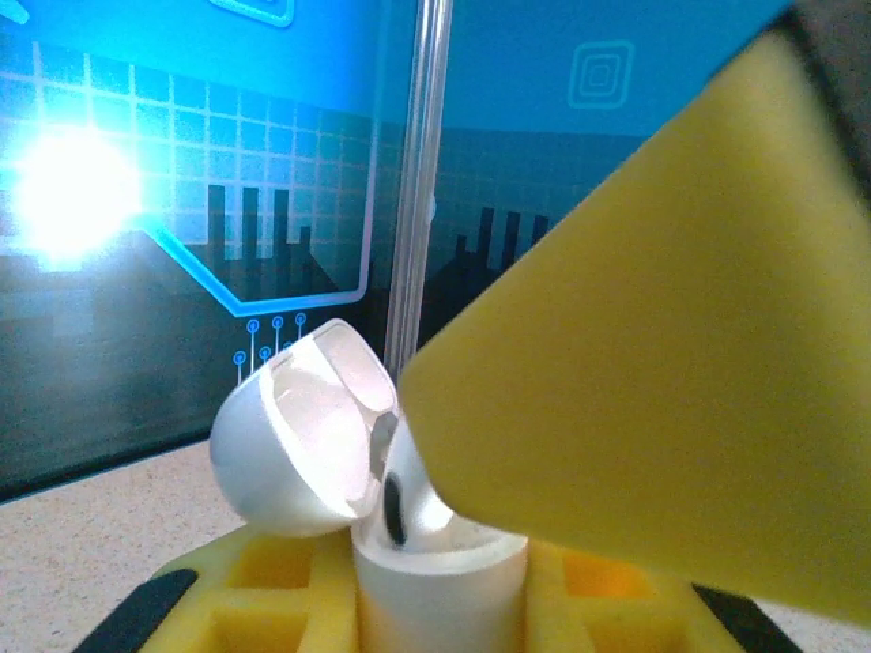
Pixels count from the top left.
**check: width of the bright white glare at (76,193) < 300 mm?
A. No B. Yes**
B. Yes

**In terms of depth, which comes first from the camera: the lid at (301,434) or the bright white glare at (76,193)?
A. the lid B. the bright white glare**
A. the lid

